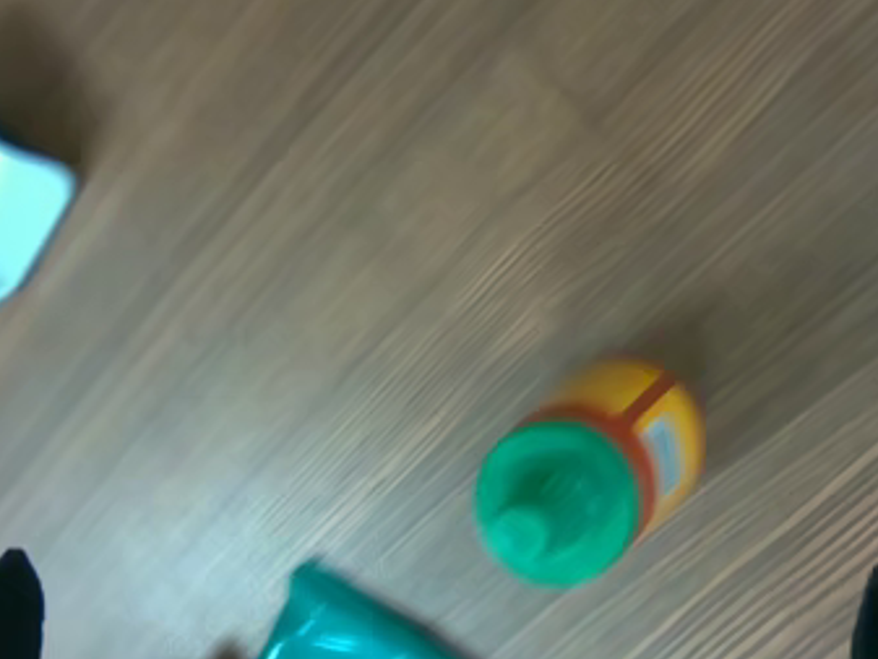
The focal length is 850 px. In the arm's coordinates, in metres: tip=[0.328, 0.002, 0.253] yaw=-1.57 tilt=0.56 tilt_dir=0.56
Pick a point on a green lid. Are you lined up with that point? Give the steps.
Green lid: at (556, 480)
Spot straight below the gripper: (618, 441)
Offset right in the image ≈ -0.015 m
Offset up in the image ≈ -0.010 m
Image right, in the arm's axes = (cos(yaw), sin(yaw)) = (cos(-1.57), sin(-1.57)) = (0.001, -1.000)
Image up, in the arm's axes = (-sin(yaw), cos(yaw)) = (1.000, 0.001)
Move = offset right × image right + offset up × image up = -0.015 × (0.001, -1.000) + (-0.010) × (1.000, 0.001) = (-0.010, 0.015) m
New position = tip + move = (0.328, 0.002) + (-0.010, 0.015) = (0.318, 0.017) m
Distance to move = √((-0.010)² + 0.015²) = 0.018 m
Lined up (within 0.02 m)? 0.018 < 0.02, so yes
